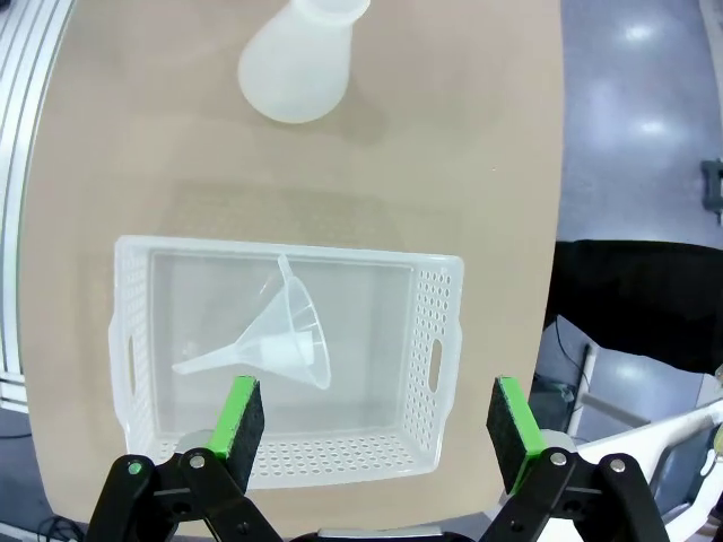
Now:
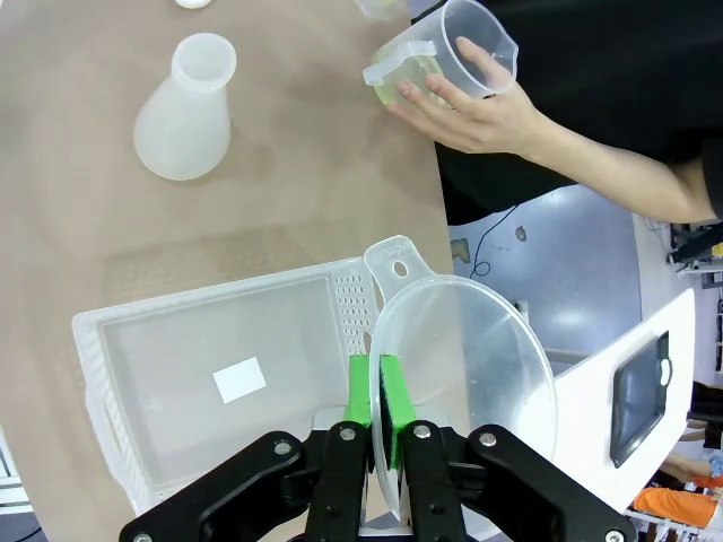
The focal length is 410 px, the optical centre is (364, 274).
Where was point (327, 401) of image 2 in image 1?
[372, 399]
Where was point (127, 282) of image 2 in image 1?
[194, 215]
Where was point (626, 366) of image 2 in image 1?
[676, 446]
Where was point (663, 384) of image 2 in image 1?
[702, 474]
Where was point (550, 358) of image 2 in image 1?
[605, 410]
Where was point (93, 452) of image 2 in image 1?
[108, 380]
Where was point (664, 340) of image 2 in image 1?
[718, 429]
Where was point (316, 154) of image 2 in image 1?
[435, 132]
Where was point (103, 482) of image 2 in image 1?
[110, 413]
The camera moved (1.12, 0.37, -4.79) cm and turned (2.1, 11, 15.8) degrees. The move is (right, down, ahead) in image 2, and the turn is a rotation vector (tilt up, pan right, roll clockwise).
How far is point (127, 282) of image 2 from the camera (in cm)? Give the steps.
In image 1: (194, 215)
Lens distortion: too large to triangulate
Depth by eye ≈ 36.3 cm
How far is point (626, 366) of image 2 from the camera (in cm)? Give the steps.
In image 1: (676, 446)
Lens distortion: too large to triangulate
Depth by eye ≈ 84.8 cm
